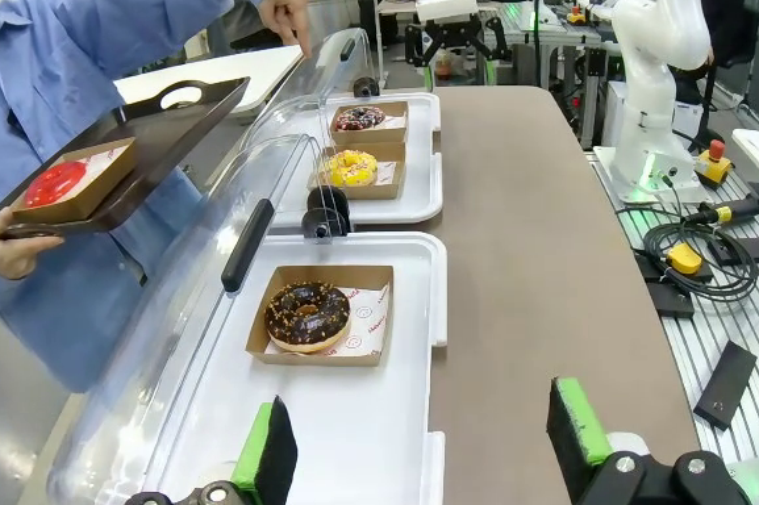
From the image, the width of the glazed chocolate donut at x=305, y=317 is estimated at 0.090 meters.
